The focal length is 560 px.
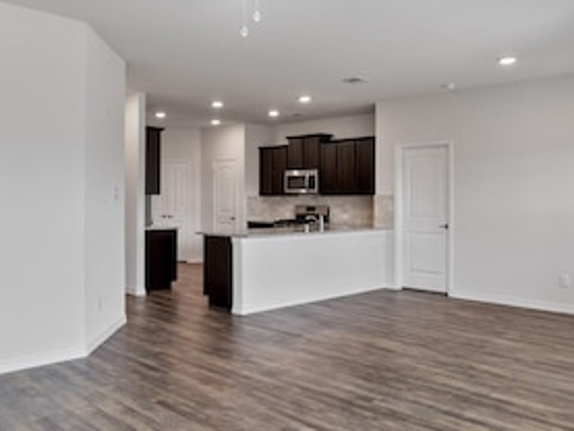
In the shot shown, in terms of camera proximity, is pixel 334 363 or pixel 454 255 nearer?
pixel 334 363

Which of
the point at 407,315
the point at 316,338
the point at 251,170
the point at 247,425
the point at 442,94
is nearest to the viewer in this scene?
the point at 247,425

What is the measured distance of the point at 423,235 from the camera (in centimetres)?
798

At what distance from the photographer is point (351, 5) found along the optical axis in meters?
4.10

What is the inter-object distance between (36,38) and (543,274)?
19.7ft

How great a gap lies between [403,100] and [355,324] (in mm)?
3548

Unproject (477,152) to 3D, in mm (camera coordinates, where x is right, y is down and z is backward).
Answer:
(2420, -813, -7332)

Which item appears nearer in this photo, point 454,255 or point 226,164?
point 454,255

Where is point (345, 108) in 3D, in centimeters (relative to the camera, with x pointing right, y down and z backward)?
(88, -168, -883)

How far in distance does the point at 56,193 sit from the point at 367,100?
5.03 metres

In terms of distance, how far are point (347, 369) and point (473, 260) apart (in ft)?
12.2

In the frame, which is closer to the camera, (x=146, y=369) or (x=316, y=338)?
(x=146, y=369)

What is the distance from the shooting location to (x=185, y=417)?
3312 mm

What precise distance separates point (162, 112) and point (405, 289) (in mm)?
4758

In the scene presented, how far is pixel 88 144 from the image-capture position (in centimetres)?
456

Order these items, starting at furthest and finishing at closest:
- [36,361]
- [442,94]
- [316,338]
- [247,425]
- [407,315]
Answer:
[442,94] → [407,315] → [316,338] → [36,361] → [247,425]

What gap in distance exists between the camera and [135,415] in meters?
3.31

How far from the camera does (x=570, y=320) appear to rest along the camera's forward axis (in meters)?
6.32

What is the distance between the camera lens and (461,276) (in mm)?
7577

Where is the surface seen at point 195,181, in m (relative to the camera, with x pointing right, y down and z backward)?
(-1.86, -0.69, -11.09)

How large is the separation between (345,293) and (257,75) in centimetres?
316

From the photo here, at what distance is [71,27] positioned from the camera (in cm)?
433

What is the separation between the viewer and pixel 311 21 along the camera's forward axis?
4.48 meters
